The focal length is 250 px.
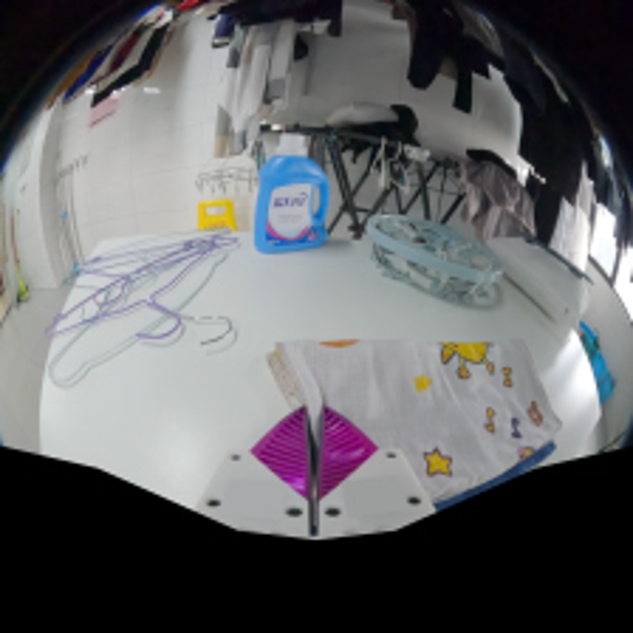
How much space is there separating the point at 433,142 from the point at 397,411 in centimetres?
171.0

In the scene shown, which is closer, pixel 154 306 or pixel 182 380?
pixel 182 380

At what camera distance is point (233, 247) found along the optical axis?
47.3 cm

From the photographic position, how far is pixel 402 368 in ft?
0.807

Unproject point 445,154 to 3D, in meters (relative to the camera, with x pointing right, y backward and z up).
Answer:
(0.864, -1.223, 1.089)

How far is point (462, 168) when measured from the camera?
818 mm

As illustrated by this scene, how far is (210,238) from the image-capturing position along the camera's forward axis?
0.496 m

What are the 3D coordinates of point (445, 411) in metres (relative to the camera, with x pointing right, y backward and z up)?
(0.126, -0.206, -0.094)

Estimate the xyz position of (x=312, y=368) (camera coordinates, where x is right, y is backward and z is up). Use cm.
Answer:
(-0.4, -23.4, -5.1)

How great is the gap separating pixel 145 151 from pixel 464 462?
2006 mm

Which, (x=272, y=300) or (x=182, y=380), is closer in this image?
(x=182, y=380)

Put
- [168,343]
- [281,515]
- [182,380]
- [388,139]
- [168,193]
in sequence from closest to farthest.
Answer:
[281,515] < [182,380] < [168,343] < [388,139] < [168,193]

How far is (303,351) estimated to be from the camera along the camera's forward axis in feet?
0.817

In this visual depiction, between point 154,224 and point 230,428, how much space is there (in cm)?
183.8

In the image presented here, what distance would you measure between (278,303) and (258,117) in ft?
2.539

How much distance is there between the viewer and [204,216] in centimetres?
124.9

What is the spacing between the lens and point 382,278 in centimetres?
43.0

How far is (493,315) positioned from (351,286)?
28.2 cm

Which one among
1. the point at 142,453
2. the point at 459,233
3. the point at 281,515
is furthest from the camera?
the point at 459,233

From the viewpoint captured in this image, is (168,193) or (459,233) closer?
(459,233)

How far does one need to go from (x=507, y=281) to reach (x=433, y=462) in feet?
2.050

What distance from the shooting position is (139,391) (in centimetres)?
19.2

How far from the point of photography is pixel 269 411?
20.6 centimetres
